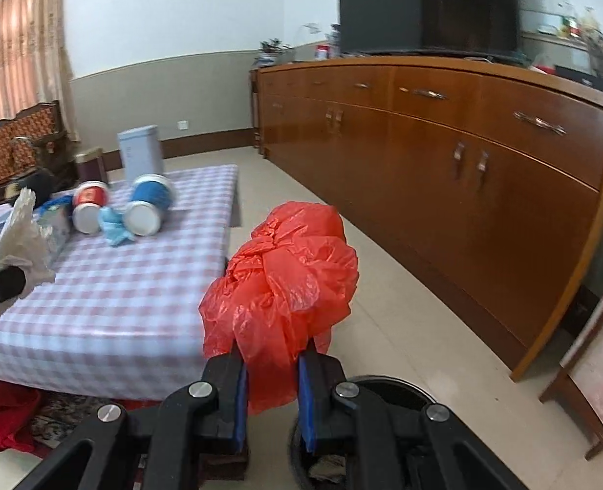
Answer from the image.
Is the camera closer to the spot at 315,185 than to the spot at 490,261? Reply YES or NO.
NO.
If I'm looking through this camera, how far away is the spot at 181,271?
12.4 in.
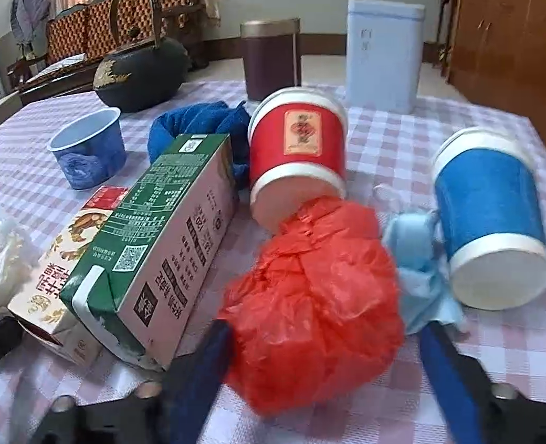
Is the camera closer to the spot at 157,89 than to the spot at 92,222? Reply YES or NO.
NO.
If I'm looking through this camera, how far away is the spot at 445,286?
5.2 in.
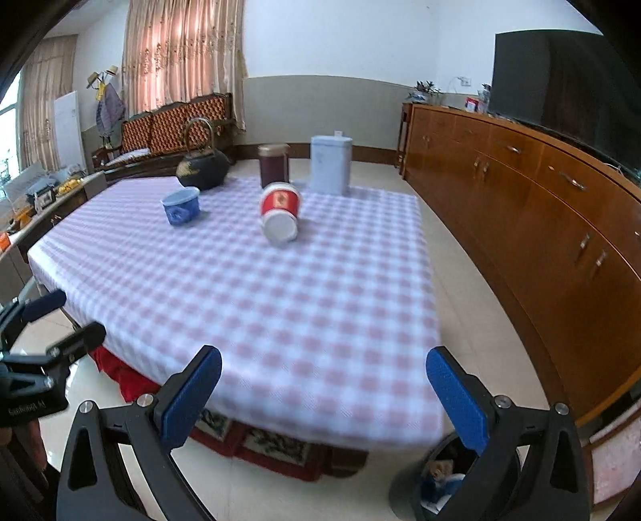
If I'm looking through this camera, how far away is the spot at 280,455?
16.1 in.
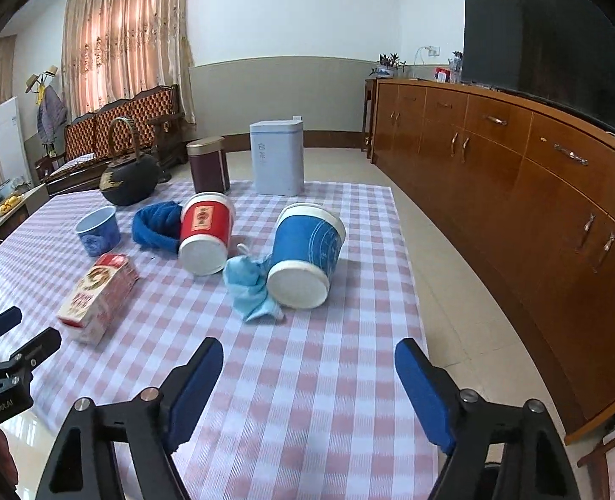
If I'm looking through this camera, how far away is the spot at 428,188?
52.1 in.
